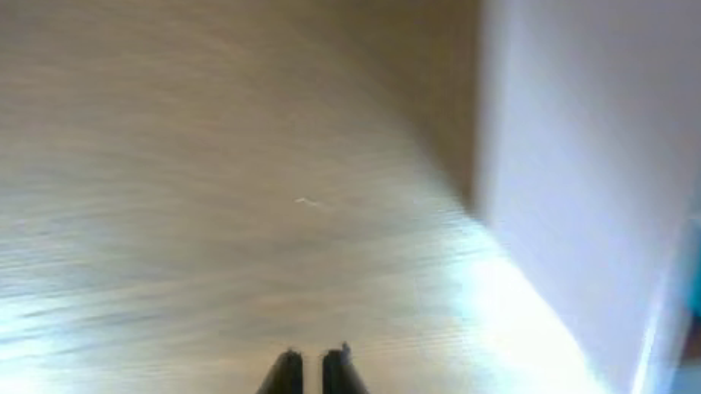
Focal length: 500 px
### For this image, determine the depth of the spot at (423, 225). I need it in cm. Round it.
19

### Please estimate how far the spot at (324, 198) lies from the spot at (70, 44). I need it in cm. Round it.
10

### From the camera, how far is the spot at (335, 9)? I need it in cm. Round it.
15

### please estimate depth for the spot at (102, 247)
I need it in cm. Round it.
18

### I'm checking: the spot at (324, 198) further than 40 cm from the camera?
No

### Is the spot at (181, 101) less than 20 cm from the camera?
Yes

